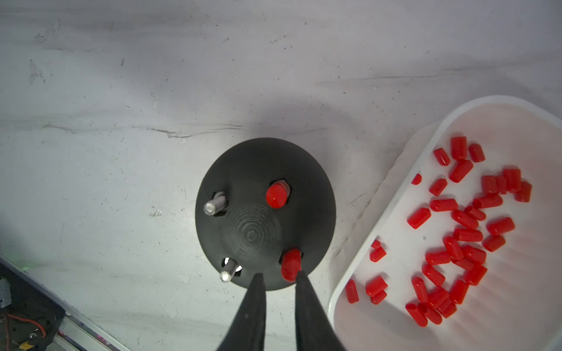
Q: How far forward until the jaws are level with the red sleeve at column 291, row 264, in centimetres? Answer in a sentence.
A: The forward offset of the red sleeve at column 291, row 264 from the gripper's fingertips along the gripper's pointing direction is 1.4 centimetres.
